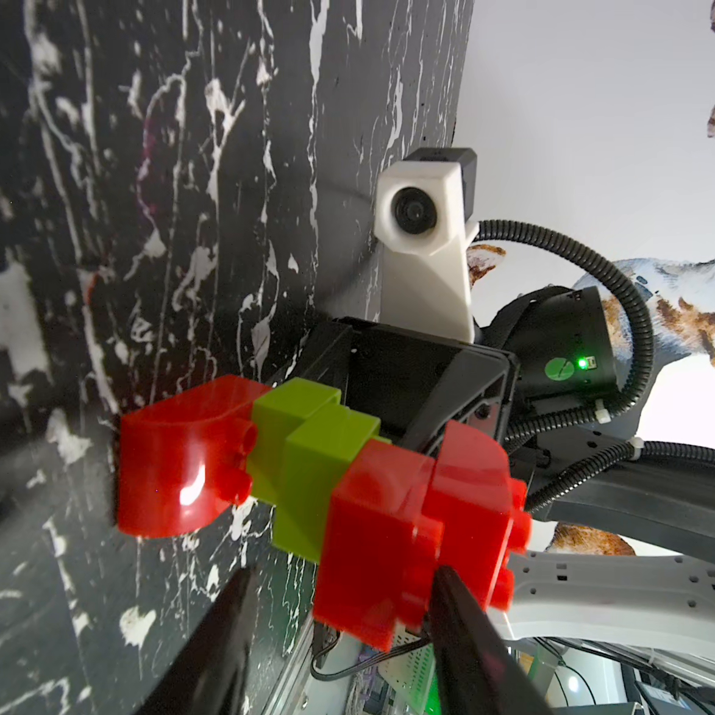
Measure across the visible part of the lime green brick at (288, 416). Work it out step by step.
Actual size: about 3.4 cm
Opposite edges: (252, 476), (310, 381)
Size in pixels = sqrt((310 - 252)^2 + (476 - 381)^2) = 111 px
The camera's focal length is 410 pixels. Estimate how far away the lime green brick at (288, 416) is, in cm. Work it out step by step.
Depth = focal length * actual size / size in pixels = 410 * 3.4 / 111 = 12.6 cm
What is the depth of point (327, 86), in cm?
16.4
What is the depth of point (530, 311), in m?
0.245
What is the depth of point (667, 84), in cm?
45.1
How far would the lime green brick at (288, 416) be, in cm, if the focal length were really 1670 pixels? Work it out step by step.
Depth = focal length * actual size / size in pixels = 1670 * 3.4 / 111 = 51.2 cm
